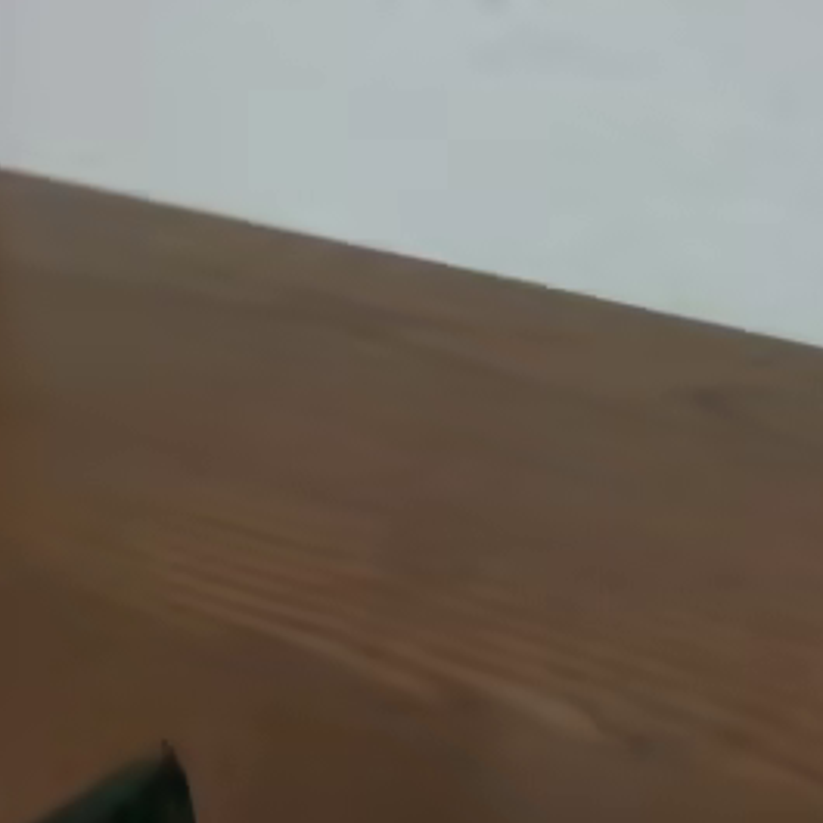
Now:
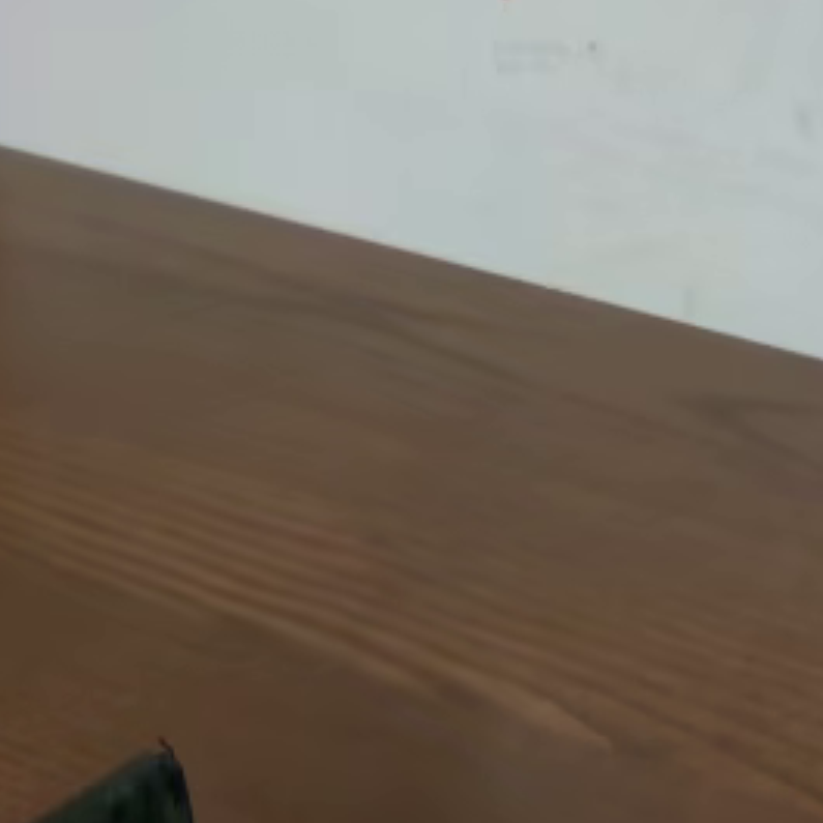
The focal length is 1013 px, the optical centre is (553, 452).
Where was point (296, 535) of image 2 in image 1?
[299, 543]
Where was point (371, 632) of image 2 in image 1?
[377, 636]
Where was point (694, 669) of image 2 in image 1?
[701, 662]
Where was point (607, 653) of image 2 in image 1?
[613, 650]
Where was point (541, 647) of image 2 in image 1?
[548, 646]
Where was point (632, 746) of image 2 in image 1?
[641, 742]
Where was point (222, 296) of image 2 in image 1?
[219, 308]
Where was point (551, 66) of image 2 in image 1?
[538, 67]
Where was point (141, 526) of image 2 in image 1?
[144, 539]
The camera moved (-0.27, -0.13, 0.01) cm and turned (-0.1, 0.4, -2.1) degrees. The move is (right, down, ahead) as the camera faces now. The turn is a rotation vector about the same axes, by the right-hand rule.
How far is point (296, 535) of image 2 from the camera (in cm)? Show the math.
In image 1: (299, 543)
Lens distortion: small
Without the rotation = (299, 543) rotated by (0.1, -0.4, 2.1) degrees = (288, 532)
Parallax in x = 288 - 296 = -8 px, too small to triangulate
Estimated depth ≈ 38.6 cm
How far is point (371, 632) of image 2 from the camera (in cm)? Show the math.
In image 1: (377, 636)
Lens distortion: small
Without the rotation = (377, 636) rotated by (0.1, -0.4, 2.1) degrees = (363, 628)
Parallax in x = 363 - 371 = -8 px, too small to triangulate
Estimated depth ≈ 35.0 cm
